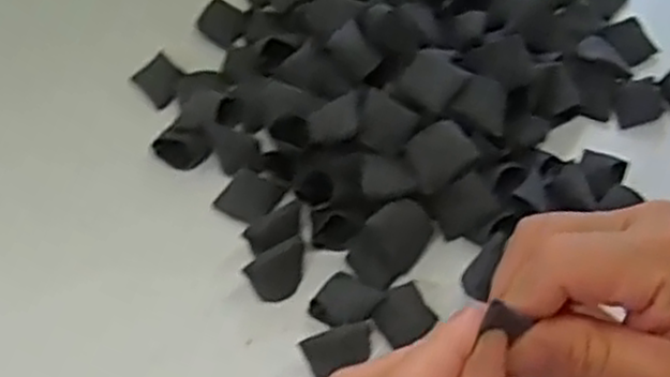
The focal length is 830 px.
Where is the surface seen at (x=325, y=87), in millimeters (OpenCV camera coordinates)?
(-5, -70, 593)

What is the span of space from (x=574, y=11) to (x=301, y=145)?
0.847 ft

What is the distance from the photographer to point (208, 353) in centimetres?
51.9

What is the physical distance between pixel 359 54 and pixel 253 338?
0.209 metres

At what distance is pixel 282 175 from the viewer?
1.900ft

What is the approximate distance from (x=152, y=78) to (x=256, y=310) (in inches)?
9.09

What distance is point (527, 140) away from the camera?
0.575 meters

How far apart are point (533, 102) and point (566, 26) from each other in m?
0.107

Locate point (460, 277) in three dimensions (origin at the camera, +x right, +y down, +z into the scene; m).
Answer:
(0.082, 0.058, 0.532)

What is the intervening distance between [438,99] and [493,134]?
0.141 ft

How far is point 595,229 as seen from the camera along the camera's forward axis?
0.821 ft

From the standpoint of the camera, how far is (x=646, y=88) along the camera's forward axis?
24.00 inches

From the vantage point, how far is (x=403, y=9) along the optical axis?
64.1cm

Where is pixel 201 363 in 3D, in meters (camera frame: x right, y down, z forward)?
(-0.081, 0.109, 0.516)

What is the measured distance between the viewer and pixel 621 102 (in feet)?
1.999

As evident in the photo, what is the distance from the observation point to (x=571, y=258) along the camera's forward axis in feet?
0.796

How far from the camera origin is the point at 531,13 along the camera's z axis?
2.103 ft
